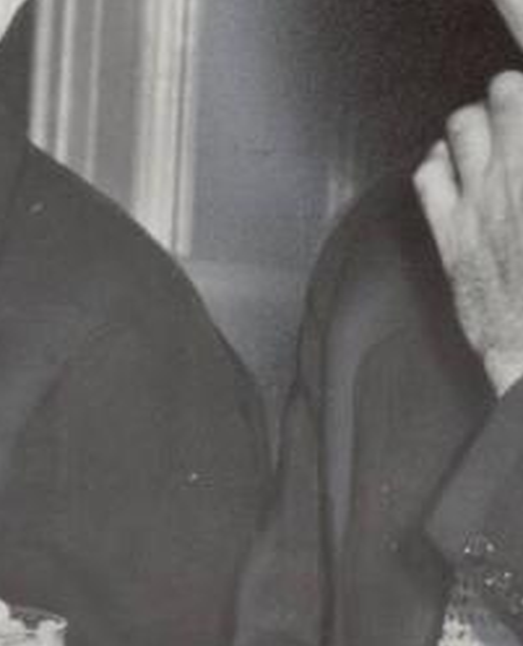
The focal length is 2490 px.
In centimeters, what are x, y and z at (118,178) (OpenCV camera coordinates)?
(-8, -8, 145)

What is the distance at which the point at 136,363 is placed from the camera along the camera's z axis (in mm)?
1453

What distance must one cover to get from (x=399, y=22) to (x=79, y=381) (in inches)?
11.0

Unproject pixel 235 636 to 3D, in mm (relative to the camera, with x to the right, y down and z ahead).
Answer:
(-15, 181, 1444)

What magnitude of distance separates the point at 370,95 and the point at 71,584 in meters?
0.33

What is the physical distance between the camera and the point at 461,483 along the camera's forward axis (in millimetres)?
1417

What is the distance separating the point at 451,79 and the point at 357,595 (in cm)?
30

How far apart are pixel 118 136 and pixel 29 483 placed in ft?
0.68

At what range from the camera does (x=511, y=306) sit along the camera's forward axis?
55.6 inches

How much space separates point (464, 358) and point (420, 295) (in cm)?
4

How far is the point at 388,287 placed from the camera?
56.7 inches

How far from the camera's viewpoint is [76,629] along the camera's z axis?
1.44 metres

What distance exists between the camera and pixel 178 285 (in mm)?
1448

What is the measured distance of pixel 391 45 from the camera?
1437 mm

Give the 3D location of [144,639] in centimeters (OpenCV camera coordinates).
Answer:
(-7, 18, 145)

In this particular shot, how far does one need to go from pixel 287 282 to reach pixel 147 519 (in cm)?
16

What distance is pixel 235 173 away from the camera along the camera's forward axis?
1.45m

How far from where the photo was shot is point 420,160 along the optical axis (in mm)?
1437
